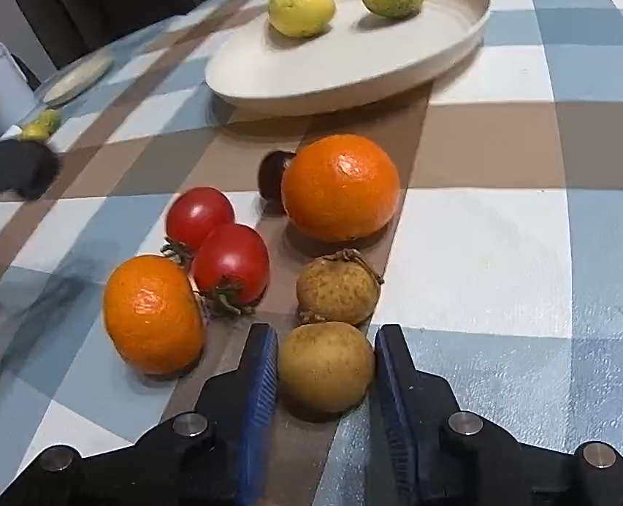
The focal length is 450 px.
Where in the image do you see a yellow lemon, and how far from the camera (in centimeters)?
(301, 7), 29.8 centimeters

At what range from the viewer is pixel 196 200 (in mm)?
184

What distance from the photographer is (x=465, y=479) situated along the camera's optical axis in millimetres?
70

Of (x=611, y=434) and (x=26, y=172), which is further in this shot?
(x=26, y=172)

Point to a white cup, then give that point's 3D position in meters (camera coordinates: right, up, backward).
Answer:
(0,87), at (-0.816, 0.417, -0.900)

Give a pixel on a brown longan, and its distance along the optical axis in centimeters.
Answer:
[325, 366], 11.8 centimeters

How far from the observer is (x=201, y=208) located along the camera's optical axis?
0.182 m

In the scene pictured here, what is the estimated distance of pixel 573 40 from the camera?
8.69 inches

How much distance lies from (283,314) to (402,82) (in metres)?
0.130

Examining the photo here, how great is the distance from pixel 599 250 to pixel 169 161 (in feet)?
0.813

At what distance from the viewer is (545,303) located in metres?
0.130

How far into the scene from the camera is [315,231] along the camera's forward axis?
0.160 metres

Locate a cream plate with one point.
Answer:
(347, 69)

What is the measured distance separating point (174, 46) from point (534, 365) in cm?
50.9

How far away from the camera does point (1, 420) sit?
6.92 inches

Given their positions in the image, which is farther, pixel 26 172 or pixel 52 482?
pixel 26 172

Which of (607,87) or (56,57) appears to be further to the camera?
(56,57)

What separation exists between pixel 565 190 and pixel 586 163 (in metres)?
0.020

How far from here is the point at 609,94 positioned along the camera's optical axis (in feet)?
0.590

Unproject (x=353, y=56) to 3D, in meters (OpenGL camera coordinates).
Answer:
(0.028, 0.132, -0.280)

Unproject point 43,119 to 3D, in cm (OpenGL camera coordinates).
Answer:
(-50.4, 24.2, -70.2)
